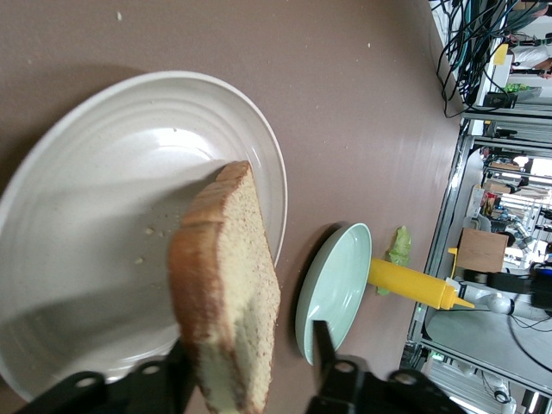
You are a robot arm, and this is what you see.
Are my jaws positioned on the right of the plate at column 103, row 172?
yep
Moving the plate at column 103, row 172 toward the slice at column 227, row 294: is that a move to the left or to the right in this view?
right
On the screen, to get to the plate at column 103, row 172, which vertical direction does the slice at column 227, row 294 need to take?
up
